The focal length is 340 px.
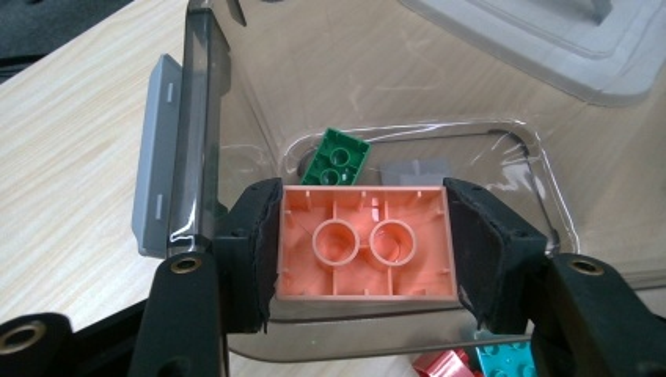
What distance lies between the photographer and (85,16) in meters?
1.188

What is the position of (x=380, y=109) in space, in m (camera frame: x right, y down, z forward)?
(0.038, -0.063, 0.271)

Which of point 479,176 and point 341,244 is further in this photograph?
point 479,176

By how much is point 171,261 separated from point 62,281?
0.216 meters

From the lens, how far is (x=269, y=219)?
8.7 centimetres

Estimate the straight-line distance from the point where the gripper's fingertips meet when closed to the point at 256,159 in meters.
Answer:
0.096

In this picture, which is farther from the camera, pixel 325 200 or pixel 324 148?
pixel 324 148

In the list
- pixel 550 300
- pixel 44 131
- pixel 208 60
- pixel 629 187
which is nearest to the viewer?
pixel 550 300

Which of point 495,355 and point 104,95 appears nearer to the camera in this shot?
point 495,355

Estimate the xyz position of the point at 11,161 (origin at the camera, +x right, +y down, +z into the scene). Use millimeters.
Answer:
(-244, -21, 257)

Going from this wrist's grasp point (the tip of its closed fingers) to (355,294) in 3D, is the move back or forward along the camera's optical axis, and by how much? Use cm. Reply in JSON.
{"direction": "back", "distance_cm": 2.1}

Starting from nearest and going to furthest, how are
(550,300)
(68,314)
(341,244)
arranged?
(550,300)
(341,244)
(68,314)

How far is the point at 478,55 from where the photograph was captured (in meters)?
0.292

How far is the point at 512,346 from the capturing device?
0.187 meters

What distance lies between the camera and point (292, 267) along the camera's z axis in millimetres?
96

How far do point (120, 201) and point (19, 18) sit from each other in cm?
145.7

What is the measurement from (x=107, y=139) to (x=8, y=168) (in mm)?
73

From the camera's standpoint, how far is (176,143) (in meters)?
0.115

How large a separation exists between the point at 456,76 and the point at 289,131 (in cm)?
14.7

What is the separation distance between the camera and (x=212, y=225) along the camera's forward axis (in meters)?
0.112

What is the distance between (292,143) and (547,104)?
207 mm

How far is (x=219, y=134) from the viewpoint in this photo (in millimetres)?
129

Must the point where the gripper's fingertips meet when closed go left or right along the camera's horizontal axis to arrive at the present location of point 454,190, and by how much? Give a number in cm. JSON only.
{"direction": "right", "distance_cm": 2.5}

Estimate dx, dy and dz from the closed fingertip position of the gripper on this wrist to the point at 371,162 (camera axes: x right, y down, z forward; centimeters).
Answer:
(1.9, -2.7, 13.8)

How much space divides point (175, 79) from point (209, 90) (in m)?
0.036

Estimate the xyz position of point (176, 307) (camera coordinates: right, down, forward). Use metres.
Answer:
(-0.026, 0.020, 0.057)

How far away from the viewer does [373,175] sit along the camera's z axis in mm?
248
